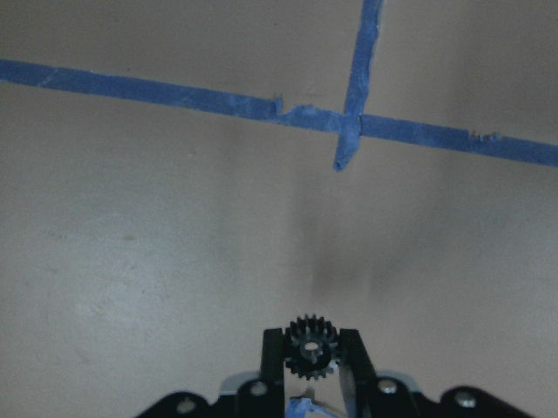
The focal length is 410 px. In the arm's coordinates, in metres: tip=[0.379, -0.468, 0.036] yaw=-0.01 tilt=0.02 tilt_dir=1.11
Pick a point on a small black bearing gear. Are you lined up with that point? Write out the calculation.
Small black bearing gear: at (310, 337)
Where the gripper would land: (310, 354)
Gap right in the image ~ 0.000 m
Gap up in the image ~ 0.011 m
Image right, in the arm's axes = (cos(yaw), sin(yaw)) = (cos(-0.01), sin(-0.01)) = (1.000, -0.010)
Image up, in the arm's axes = (-sin(yaw), cos(yaw)) = (0.010, 1.000)
Move = gap right * image right + gap up * image up = 0.000 * (1.000, -0.010) + 0.011 * (0.010, 1.000) = (0.000, 0.011) m
New position = tip + move = (0.379, -0.468) + (0.000, 0.011) = (0.379, -0.457) m
Length of the move = sqrt(0.000**2 + 0.011**2) = 0.011 m
Lined up (within 0.02 m)? 0.011 < 0.02, so yes
